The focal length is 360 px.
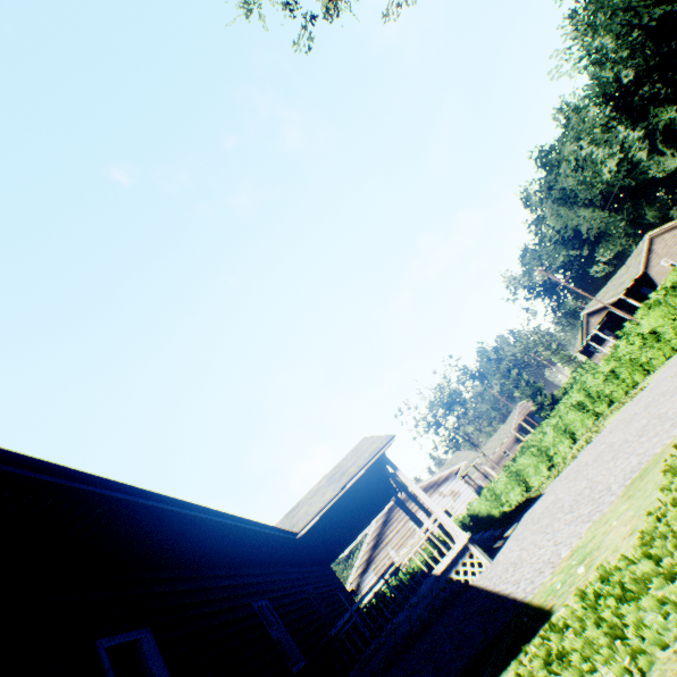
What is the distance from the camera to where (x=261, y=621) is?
812cm

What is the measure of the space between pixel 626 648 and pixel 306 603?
11.5 m

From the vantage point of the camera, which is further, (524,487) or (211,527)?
(524,487)

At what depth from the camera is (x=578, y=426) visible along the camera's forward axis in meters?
24.2

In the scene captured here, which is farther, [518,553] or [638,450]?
[518,553]

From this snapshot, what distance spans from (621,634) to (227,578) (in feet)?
26.1

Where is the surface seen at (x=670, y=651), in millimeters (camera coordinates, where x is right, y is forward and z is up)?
(1987, 2213, -1874)

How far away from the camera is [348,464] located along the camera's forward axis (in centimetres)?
1465

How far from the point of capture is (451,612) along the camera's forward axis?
29.6 feet

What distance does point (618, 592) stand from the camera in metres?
3.06

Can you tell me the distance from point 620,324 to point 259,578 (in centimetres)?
5899

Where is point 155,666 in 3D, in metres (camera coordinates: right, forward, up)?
(-2.42, 4.80, -4.31)

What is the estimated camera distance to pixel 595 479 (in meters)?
8.49

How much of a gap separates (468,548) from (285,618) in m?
5.47

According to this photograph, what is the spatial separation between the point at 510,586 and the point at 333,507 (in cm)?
673

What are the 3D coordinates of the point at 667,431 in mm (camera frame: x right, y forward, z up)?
(6257, 7002, -1765)

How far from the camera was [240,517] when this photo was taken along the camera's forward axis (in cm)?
735

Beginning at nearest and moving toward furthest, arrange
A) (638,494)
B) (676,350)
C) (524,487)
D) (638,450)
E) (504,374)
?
(638,494)
(638,450)
(676,350)
(524,487)
(504,374)

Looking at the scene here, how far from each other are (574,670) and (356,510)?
1384 centimetres

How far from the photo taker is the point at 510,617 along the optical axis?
210 inches

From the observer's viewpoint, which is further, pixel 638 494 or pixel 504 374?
pixel 504 374

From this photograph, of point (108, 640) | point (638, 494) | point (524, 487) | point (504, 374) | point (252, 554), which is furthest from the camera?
point (504, 374)

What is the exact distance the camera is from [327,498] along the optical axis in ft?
39.2
